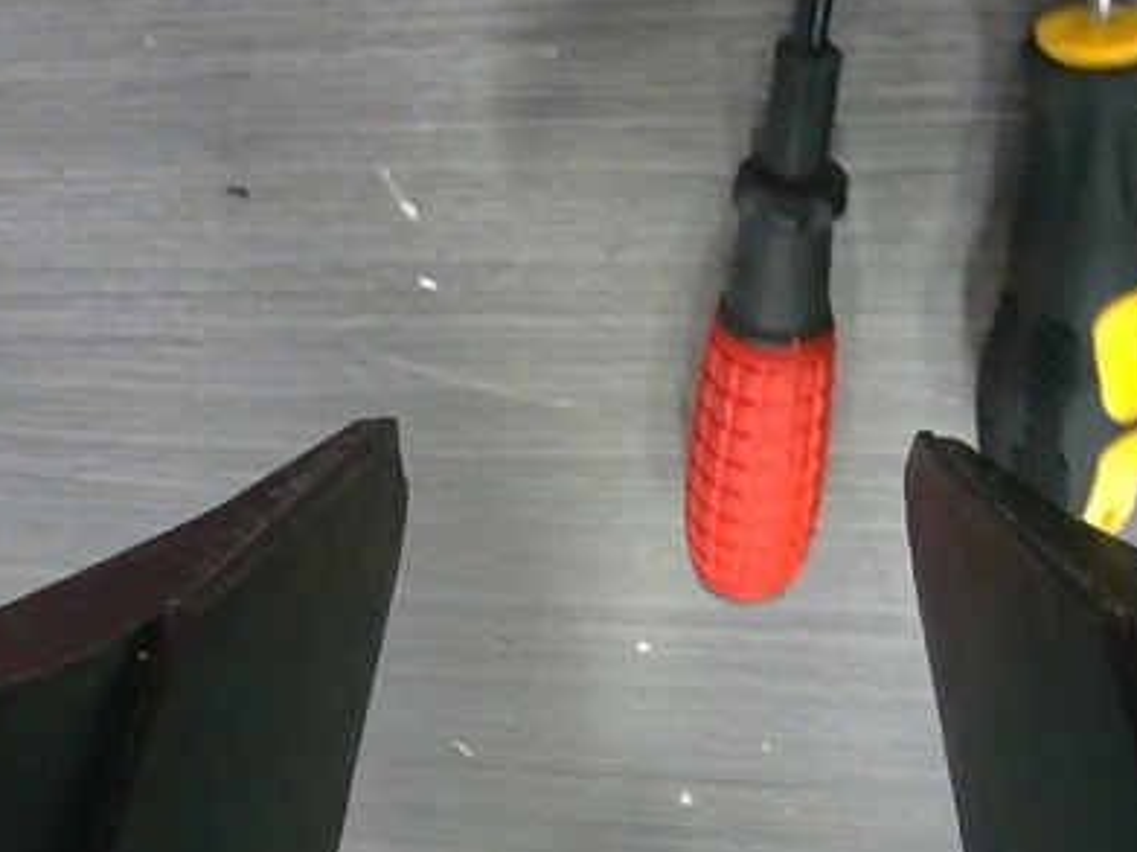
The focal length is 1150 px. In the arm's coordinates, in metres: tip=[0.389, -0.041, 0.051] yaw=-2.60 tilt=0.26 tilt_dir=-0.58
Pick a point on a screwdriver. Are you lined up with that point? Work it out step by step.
Screwdriver: pixel (769, 364)
Where the gripper would land: (683, 281)
Offset right in the image ≈ 0.014 m
Offset up in the image ≈ 0.001 m
Image right, in the arm's axes = (cos(yaw), sin(yaw)) = (cos(-2.60), sin(-2.60)) = (-0.857, -0.516)
Image up, in the arm's axes = (-sin(yaw), cos(yaw)) = (0.516, -0.857)
Move = offset right × image right + offset up × image up = 0.014 × (-0.857, -0.516) + 0.001 × (0.516, -0.857) = (-0.011, -0.008) m
Goal = tip + move = (0.389, -0.041) + (-0.011, -0.008) = (0.378, -0.049) m
Length of the move = √((-0.011)² + (-0.008)²) = 0.014 m
Lined up (within 0.02 m)? 0.014 < 0.02, so yes
